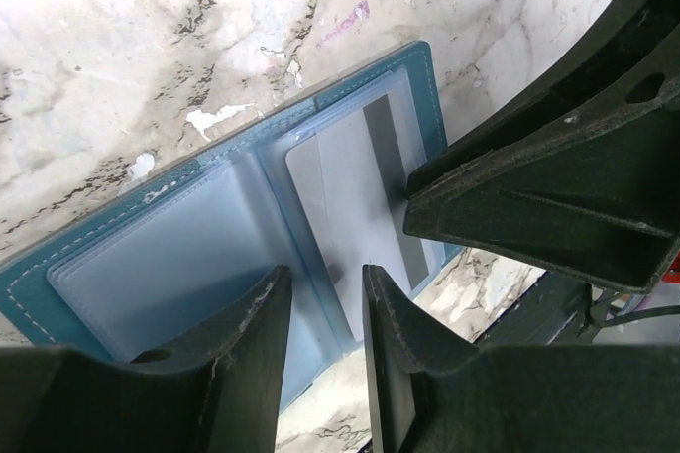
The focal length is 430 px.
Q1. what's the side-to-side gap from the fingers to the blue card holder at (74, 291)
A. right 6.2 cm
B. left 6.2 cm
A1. B

